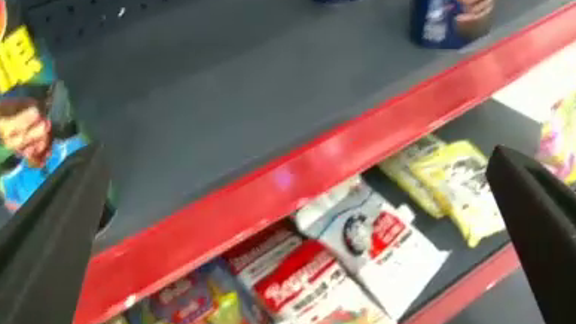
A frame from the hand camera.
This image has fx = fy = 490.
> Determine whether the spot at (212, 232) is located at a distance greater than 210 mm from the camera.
Yes.
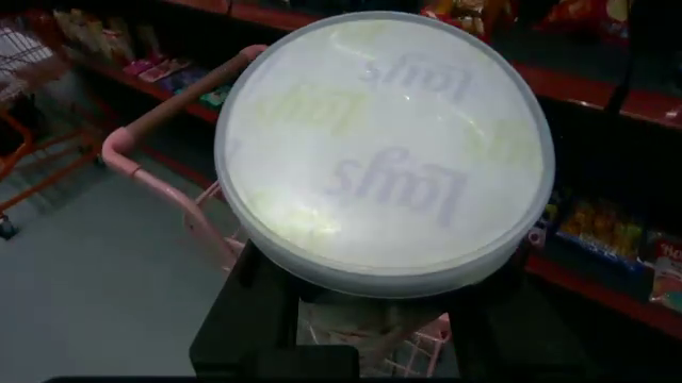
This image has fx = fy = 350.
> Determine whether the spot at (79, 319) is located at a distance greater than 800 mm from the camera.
Yes.
